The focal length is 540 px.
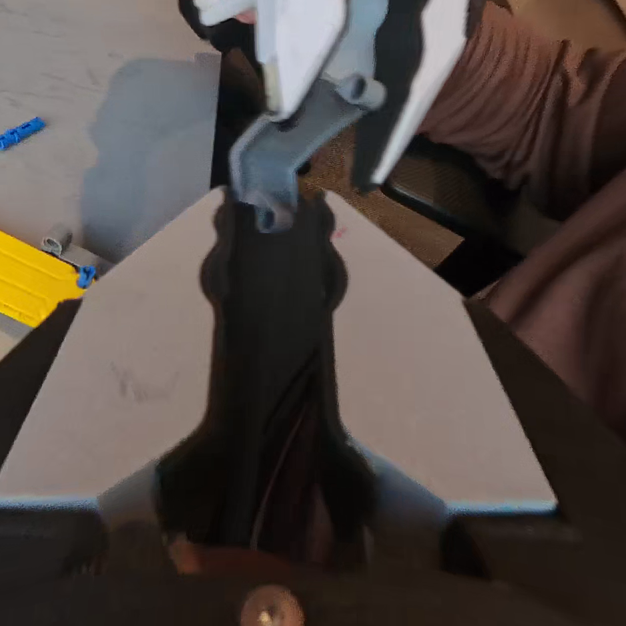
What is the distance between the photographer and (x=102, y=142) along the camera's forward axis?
23.6 centimetres

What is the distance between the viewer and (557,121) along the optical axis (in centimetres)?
39.0

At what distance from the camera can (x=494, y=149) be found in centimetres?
40.9

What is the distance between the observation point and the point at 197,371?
0.082m

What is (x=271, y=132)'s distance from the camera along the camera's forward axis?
0.133m

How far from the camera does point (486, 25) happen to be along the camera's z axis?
34.8cm

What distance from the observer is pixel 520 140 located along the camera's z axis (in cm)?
40.5

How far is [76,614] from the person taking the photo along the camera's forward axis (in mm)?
53

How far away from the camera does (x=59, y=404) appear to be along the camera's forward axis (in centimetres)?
7.5
